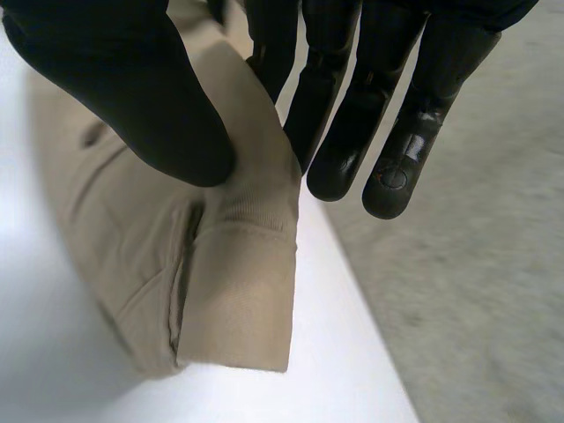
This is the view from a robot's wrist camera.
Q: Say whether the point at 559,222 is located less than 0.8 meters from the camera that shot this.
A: Yes.
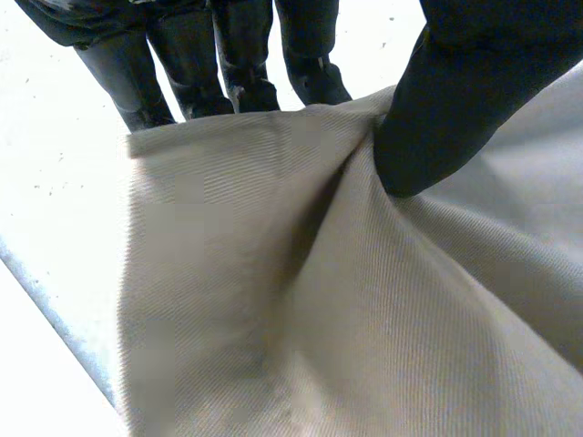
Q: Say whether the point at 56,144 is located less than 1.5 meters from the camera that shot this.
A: Yes.
